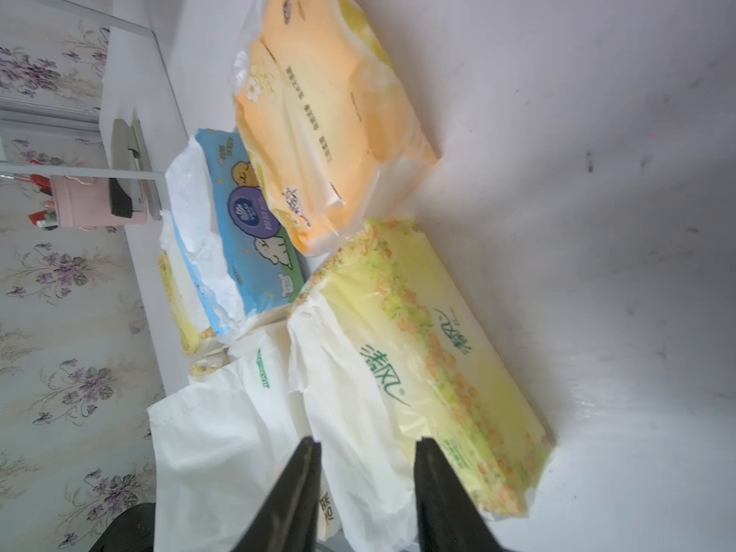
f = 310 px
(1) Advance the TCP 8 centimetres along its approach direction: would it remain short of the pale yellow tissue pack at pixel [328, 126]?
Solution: yes
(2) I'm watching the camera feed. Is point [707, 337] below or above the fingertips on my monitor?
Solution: above
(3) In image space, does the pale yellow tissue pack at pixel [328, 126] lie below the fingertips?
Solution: no
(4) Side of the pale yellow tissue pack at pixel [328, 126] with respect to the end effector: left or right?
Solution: left
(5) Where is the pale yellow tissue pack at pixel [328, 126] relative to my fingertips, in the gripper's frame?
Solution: 1.9 centimetres to the left, 8.0 centimetres up, 11.7 centimetres forward
